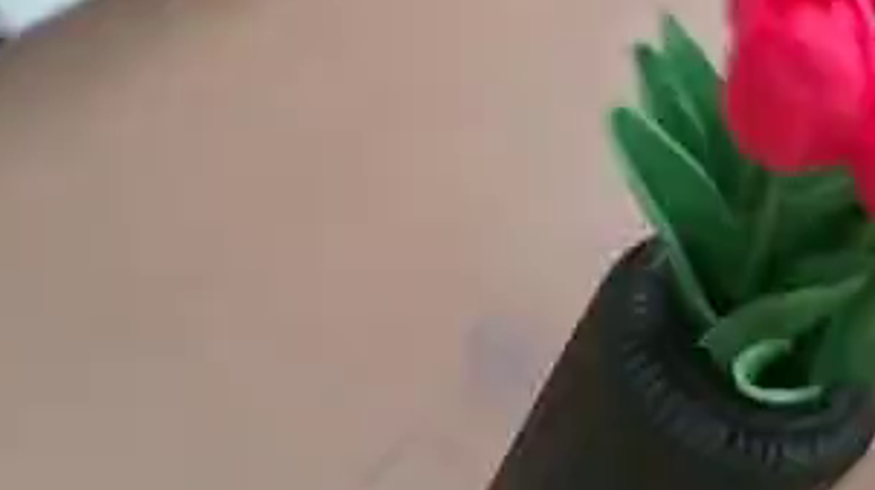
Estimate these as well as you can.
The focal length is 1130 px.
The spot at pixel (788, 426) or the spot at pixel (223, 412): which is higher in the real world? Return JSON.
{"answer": "spot at pixel (788, 426)"}
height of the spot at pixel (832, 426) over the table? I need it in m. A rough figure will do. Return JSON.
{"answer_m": 0.20}
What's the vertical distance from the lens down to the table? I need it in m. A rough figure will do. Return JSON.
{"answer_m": 0.45}
